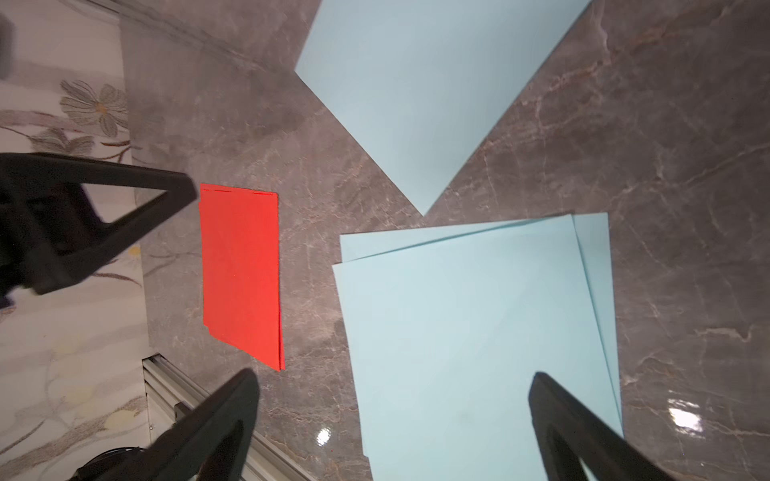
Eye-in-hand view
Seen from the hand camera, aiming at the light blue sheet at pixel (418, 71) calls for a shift up.
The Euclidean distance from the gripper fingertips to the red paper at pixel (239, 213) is 32.0 centimetres.
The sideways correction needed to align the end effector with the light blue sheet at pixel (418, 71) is 1.8 centimetres to the right.
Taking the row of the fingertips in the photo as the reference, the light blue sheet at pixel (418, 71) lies above it.
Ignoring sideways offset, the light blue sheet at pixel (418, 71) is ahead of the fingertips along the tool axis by 15.5 centimetres.
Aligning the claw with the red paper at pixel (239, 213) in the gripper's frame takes 19.3 centimetres to the left and 4.2 centimetres down.
